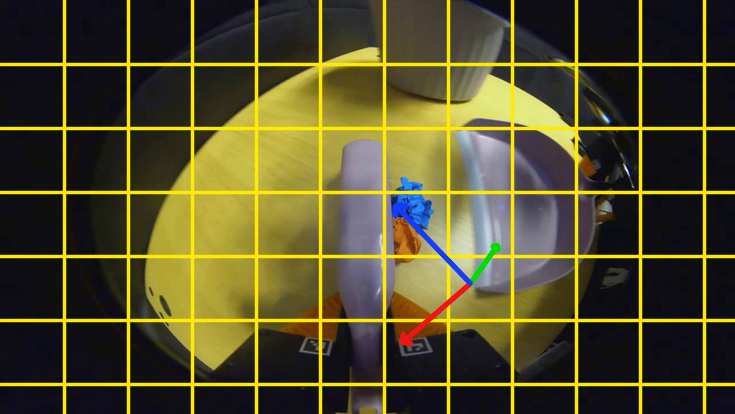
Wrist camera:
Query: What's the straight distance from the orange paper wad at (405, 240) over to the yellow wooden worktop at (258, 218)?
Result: 6.1 in
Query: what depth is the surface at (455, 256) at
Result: 6.2 in
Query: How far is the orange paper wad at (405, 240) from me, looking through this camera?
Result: 5.3 in
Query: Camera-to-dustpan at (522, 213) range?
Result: 6.3 in
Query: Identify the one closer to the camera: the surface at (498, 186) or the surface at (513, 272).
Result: the surface at (513, 272)
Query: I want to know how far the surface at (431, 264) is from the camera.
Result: 6.2 in
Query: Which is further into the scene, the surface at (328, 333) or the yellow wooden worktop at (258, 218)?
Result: the yellow wooden worktop at (258, 218)
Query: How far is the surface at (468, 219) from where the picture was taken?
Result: 6.6 in
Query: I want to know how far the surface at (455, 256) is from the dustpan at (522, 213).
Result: 4.3 in
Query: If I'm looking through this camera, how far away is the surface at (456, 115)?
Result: 8.4 in
